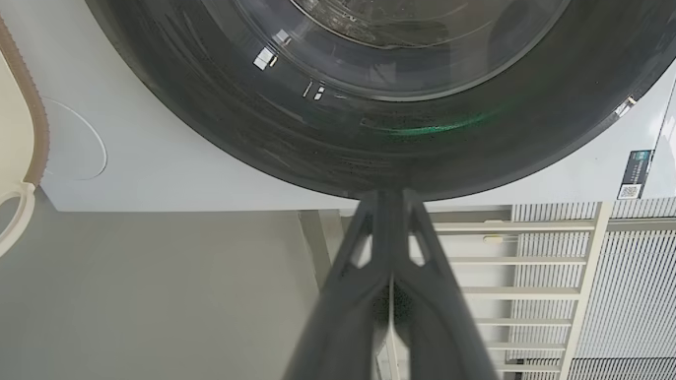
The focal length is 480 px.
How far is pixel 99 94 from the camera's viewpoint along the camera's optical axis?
501mm

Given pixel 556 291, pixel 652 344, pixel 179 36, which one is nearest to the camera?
pixel 179 36

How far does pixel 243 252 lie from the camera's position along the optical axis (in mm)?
1266

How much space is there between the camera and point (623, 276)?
79.13 inches

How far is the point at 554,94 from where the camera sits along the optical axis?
38.6 centimetres

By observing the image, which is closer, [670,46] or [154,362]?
[670,46]

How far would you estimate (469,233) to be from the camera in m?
1.91

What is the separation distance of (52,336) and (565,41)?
69.5 cm

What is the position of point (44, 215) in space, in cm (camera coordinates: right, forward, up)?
(-36.8, 64.5, -3.1)

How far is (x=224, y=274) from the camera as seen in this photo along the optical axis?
3.779 ft

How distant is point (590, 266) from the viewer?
1739mm

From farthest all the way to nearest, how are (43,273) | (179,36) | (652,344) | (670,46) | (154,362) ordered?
(652,344), (154,362), (43,273), (179,36), (670,46)

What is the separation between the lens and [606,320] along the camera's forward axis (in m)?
2.23

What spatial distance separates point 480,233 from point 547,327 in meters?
0.65

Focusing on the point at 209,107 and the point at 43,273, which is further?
the point at 43,273

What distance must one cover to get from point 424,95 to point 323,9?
13.8 centimetres

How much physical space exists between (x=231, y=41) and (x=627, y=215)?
1.86 metres

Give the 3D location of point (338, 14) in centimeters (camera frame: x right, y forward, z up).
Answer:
(0.2, 46.6, 17.3)

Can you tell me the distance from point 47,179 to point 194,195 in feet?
0.58

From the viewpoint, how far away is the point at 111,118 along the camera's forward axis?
0.52 m

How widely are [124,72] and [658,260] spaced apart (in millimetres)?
2184

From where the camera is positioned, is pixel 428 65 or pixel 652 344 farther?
pixel 652 344

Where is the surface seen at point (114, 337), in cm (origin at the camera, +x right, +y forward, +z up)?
(-33.5, 77.7, -22.4)
